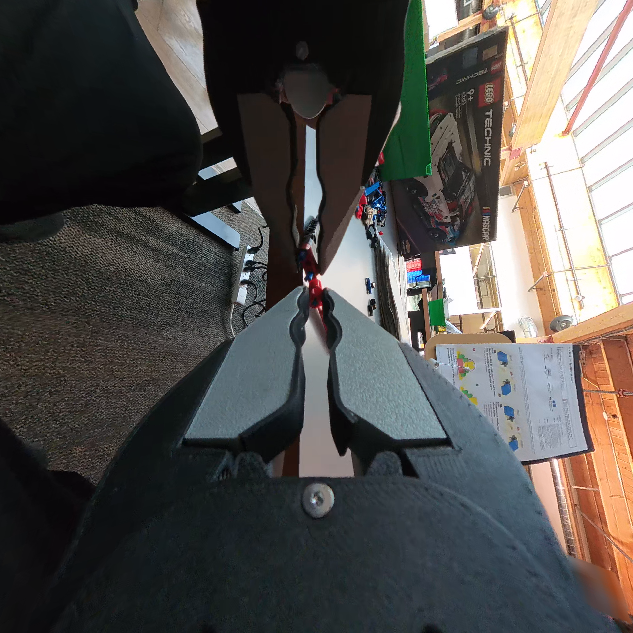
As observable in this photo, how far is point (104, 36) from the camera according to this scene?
18.9 cm

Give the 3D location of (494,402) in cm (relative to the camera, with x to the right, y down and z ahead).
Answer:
(43.7, 21.0, 65.2)

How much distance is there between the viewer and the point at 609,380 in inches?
173.69

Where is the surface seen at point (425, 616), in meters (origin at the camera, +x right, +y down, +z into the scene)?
(0.015, 0.042, 0.038)

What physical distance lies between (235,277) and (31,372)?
0.721 meters

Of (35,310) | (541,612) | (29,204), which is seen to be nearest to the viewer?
(541,612)

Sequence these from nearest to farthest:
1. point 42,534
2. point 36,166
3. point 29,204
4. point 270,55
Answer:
point 270,55
point 42,534
point 36,166
point 29,204

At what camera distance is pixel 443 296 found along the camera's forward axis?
2.164 meters

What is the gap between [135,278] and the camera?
770 mm

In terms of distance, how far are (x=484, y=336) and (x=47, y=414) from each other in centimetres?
102.2

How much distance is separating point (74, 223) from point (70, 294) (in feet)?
0.577

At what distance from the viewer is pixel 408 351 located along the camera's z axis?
0.299 feet

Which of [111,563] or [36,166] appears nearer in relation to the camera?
[111,563]

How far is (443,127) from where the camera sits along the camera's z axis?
640 mm

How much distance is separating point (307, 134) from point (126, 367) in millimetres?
773

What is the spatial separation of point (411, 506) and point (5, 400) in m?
0.791

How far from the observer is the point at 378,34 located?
110mm

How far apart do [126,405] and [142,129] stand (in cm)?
72.0

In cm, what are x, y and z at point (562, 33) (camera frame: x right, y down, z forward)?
(405.3, -465.6, 437.4)

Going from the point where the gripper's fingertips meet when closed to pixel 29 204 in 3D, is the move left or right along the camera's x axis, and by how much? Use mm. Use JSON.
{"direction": "left", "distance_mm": 222}

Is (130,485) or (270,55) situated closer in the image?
(130,485)

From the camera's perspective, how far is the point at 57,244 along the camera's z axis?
61.3cm

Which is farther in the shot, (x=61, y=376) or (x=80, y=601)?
(x=61, y=376)

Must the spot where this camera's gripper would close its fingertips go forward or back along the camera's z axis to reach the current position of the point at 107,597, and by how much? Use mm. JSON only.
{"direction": "back", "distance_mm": 114}

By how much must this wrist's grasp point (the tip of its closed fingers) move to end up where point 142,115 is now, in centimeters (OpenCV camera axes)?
(-15.2, -16.2, 8.0)

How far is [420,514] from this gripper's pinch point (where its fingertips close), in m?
0.118

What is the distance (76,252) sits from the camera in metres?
0.647
